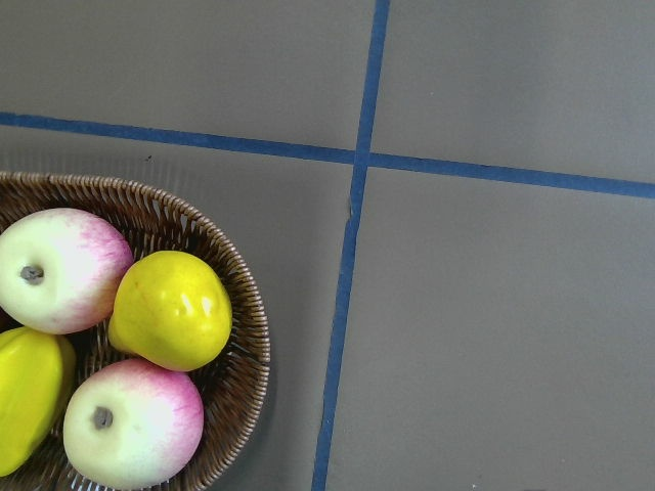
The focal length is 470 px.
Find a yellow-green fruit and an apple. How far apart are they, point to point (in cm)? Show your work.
Yellow-green fruit: at (171, 317), depth ≈ 27.5 cm
Apple: at (133, 419), depth ≈ 28.0 cm
Gap in the image plane ≈ 6.6 cm
Depth gap = 28.0 - 27.5 = 0.5 cm
Straight-line distance = sqrt(gap in the image plane^2 + depth gap^2) = sqrt(6.6^2 + 0.5^2) = 6.6 cm
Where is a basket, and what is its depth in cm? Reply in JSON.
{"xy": [156, 220], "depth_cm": 33.4}
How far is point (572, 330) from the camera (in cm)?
33.5
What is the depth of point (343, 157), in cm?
34.5
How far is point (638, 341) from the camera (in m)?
0.332
